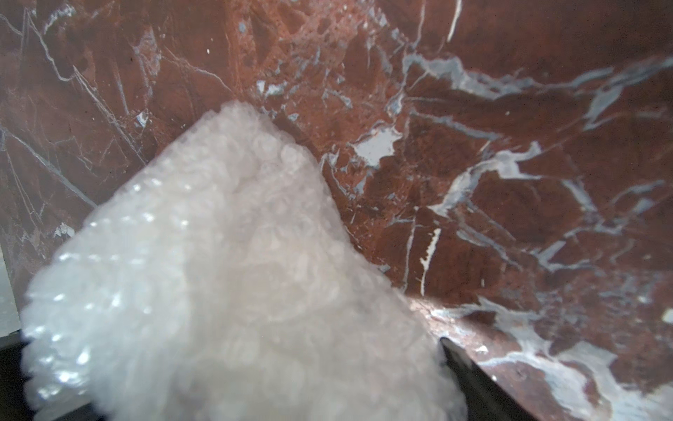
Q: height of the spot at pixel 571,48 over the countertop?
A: 0.0 cm
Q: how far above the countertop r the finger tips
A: 3.7 cm
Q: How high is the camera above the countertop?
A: 11.4 cm
